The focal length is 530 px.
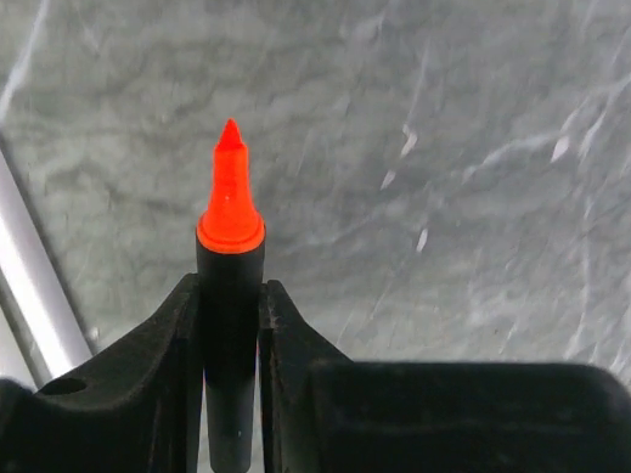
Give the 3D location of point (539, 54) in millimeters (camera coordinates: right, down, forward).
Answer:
(87, -71, 215)

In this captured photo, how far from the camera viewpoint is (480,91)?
0.681 ft

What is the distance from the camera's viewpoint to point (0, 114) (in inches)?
5.33

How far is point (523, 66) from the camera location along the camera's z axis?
0.700 feet

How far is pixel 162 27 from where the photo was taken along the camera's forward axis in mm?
148

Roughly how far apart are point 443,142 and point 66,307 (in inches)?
5.78

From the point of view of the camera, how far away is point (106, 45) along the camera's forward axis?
143 millimetres

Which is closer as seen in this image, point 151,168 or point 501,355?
point 151,168

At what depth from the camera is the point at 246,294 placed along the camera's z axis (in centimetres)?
12.8

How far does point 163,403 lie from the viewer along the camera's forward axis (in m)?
0.071

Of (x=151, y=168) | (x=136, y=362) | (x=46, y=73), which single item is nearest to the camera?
(x=136, y=362)

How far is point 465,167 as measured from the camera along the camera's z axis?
215 millimetres

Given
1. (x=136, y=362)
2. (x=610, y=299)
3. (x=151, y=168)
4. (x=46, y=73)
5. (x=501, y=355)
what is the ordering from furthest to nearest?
(x=610, y=299), (x=501, y=355), (x=151, y=168), (x=46, y=73), (x=136, y=362)

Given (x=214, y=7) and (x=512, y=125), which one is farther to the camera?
(x=512, y=125)

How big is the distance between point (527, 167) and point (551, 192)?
20 millimetres

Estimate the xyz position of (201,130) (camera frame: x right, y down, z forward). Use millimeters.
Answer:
(-36, -33, 162)

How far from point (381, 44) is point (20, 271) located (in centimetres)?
13.7

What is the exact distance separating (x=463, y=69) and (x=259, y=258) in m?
0.122

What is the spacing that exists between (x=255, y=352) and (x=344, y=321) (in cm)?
7.4

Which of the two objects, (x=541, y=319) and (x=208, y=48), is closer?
(x=208, y=48)

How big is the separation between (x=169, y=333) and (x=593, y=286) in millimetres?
239

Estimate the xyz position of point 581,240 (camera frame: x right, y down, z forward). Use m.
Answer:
(0.122, 0.002, 0.259)

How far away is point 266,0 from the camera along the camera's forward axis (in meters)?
0.160
